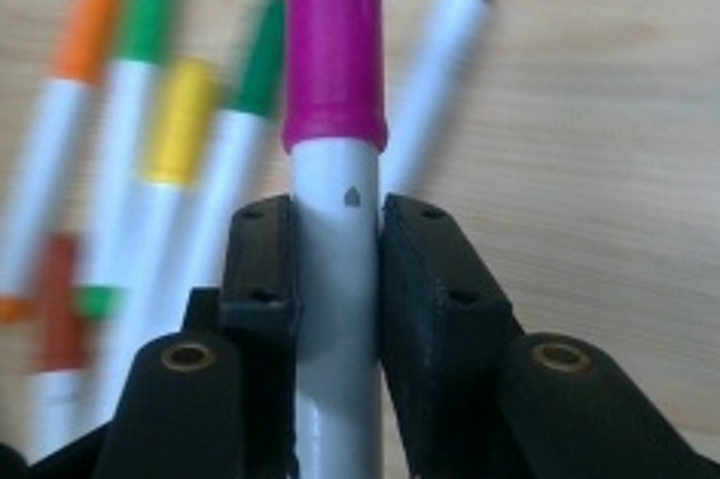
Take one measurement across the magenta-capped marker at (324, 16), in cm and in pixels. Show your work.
Real span: about 1.5 cm
Endpoints: (288, 16), (379, 16)
Apparent span = 379 - 288 = 91 px
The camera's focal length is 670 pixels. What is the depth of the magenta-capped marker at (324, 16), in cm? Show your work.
Depth = focal length * real span / apparent span = 670 * 1.5 / 91 = 11.0 cm
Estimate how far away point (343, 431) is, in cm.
9.0
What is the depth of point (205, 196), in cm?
21.0
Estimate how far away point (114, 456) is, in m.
0.058
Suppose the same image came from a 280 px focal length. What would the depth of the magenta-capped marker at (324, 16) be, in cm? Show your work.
Depth = focal length * real span / apparent span = 280 * 1.5 / 91 = 4.6 cm
